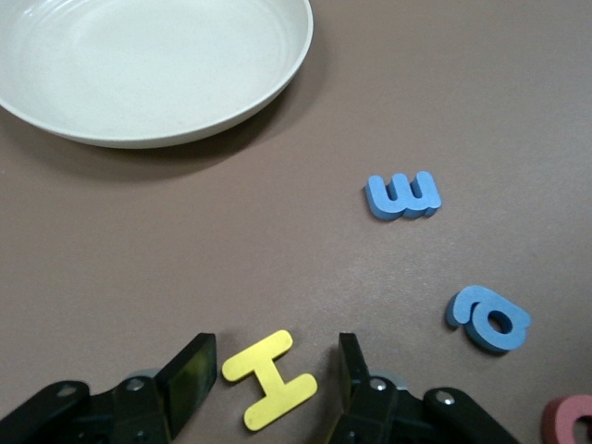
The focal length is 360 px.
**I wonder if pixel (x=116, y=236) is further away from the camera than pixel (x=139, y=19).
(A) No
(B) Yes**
A

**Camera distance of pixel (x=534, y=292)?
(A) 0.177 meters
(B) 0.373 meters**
A

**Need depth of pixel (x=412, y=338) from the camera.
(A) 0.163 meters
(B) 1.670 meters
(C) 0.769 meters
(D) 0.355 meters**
A

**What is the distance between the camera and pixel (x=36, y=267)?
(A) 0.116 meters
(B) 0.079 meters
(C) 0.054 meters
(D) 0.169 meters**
D

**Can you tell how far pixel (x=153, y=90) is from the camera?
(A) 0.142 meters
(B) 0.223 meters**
B

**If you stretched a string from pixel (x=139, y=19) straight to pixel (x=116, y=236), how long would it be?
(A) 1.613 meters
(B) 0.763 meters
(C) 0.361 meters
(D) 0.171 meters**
D

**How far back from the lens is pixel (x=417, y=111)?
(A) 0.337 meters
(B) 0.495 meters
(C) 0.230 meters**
C

